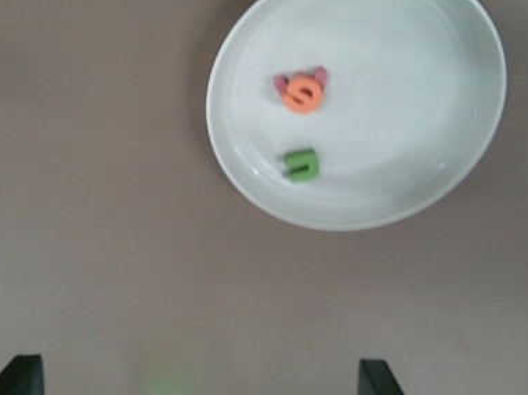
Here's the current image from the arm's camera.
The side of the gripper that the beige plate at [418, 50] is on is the right.
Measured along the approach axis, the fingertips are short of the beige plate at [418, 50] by 20.6 centimetres.
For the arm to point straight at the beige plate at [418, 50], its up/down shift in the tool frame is 12.1 centimetres up.
